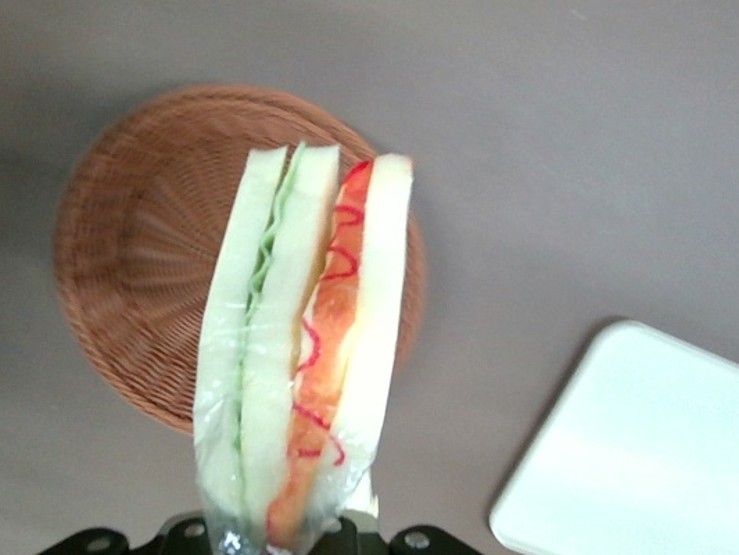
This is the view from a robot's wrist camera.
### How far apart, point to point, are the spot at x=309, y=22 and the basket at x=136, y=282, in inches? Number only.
10.2

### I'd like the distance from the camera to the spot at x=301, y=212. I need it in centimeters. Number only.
15.5

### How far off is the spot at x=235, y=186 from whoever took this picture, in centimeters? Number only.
44.5

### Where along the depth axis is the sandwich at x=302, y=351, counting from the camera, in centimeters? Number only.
13.8

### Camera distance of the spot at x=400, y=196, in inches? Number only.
6.3

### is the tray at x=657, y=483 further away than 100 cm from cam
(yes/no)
No

